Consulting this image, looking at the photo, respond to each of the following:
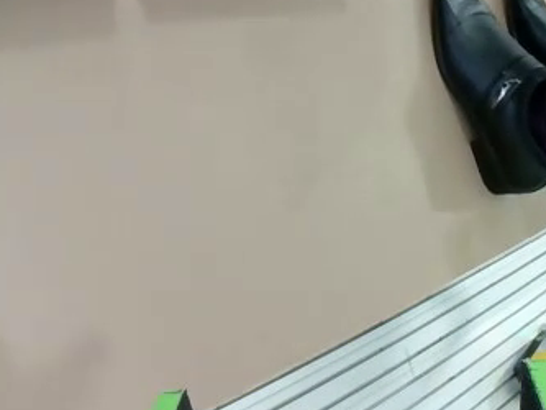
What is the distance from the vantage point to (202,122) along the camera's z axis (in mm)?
481

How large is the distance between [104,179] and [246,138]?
0.421 ft

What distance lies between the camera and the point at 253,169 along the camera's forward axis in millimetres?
498

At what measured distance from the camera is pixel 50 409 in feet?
1.261

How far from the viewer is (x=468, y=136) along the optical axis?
2.123 ft

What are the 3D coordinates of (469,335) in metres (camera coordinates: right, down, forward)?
(0.276, 0.185, 0.798)

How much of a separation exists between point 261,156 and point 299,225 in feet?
0.222

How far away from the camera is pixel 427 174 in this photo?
0.604 metres

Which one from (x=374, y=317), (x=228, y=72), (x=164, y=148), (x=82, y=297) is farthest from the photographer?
(x=374, y=317)

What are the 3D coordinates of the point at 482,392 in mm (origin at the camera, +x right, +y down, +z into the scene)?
(300, 273, 797)

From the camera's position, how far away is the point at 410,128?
60.1 cm

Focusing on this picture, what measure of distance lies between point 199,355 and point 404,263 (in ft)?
0.752

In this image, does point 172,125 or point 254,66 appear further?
point 254,66

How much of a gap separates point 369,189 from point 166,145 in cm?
20.5

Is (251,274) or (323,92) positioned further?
(323,92)

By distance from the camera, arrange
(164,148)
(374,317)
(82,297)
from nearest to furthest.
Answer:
(82,297)
(164,148)
(374,317)

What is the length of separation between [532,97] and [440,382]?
1.300 ft

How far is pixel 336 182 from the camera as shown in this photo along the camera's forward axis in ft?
1.780

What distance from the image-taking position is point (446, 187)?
617 millimetres

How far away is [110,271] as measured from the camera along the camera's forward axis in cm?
42.4

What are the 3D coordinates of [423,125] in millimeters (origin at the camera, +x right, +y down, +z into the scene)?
(158, -85, 612)

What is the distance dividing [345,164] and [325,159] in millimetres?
23

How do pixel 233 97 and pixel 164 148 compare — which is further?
pixel 233 97
